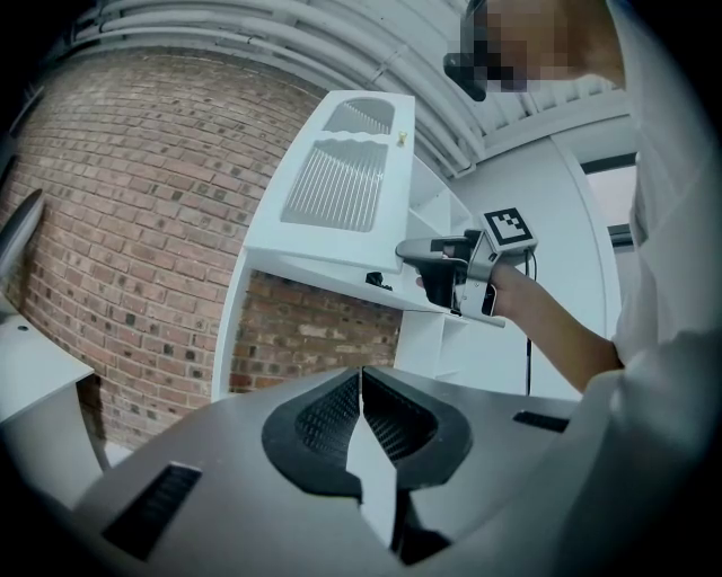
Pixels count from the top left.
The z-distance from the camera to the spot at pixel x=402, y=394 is 6.7 centimetres.
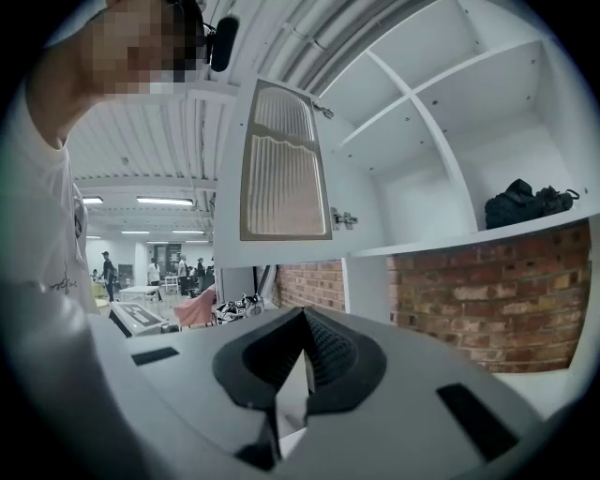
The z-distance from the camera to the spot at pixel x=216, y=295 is 220.9 centimetres.
